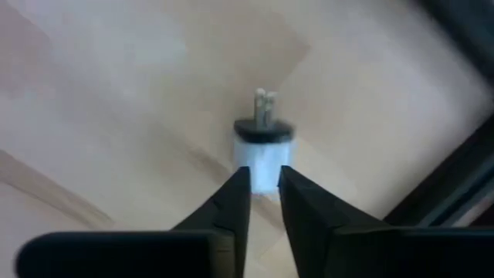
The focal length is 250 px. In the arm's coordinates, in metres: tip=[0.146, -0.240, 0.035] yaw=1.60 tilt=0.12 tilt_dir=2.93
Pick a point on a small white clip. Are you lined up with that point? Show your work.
Small white clip: pixel (264, 155)
Spot straight below the gripper: (266, 166)
Offset right in the image: about -0.002 m
Offset up in the image: about 0.005 m
Image right, in the arm's axes = (cos(yaw), sin(yaw)) = (cos(1.60), sin(1.60)) = (-0.029, 1.000)
Image up, in the arm's axes = (-sin(yaw), cos(yaw)) = (-1.000, -0.029)
Move = offset right * image right + offset up * image up = -0.002 * (-0.029, 1.000) + 0.005 * (-1.000, -0.029) = (-0.005, -0.002) m
Target = tip + move = (0.146, -0.240) + (-0.005, -0.002) = (0.141, -0.242) m
Distance to move = sqrt((-0.005)^2 + (-0.002)^2) = 0.005 m
Lined up (within 0.02 m)? 0.005 < 0.02, so yes
